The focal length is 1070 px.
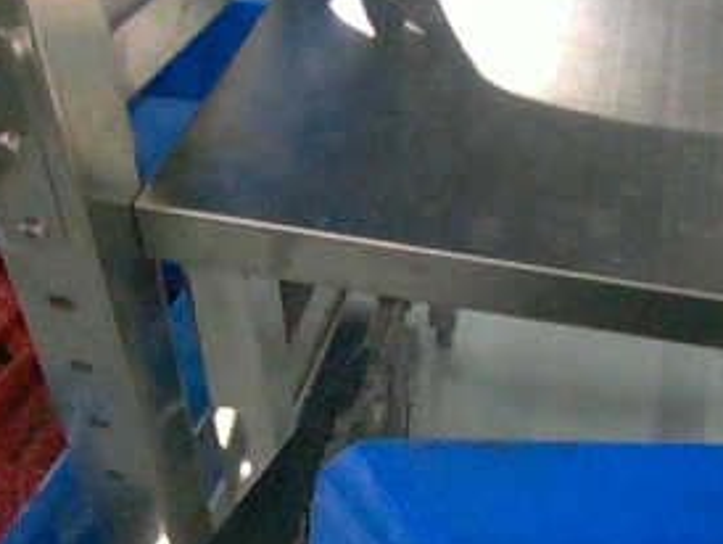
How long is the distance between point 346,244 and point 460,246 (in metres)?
0.054

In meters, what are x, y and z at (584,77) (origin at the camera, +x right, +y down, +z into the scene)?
(0.131, -0.115, 0.616)

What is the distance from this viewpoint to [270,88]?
2.008 feet

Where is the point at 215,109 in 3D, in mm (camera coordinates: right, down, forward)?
(-77, -89, 596)

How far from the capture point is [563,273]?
19.50 inches

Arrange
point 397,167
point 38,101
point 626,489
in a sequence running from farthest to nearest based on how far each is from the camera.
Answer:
1. point 397,167
2. point 38,101
3. point 626,489

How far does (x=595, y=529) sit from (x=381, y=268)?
1.516 ft

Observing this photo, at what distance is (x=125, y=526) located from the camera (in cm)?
69.9

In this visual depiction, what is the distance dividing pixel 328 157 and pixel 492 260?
113mm

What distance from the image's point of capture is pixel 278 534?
0.245ft

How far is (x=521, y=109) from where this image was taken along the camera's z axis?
593 mm

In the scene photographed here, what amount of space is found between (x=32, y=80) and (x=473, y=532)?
0.419m

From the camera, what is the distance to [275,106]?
23.57 inches

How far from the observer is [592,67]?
2.043 feet

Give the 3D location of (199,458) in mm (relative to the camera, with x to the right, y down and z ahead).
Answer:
(-98, 115, 716)

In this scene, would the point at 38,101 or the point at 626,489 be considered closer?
the point at 626,489

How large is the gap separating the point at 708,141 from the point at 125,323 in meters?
0.320

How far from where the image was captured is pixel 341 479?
67 mm

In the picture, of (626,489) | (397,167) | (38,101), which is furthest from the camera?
(397,167)

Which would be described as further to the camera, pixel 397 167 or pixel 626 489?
pixel 397 167

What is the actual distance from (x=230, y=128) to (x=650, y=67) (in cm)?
24.9

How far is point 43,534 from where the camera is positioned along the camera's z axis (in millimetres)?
751
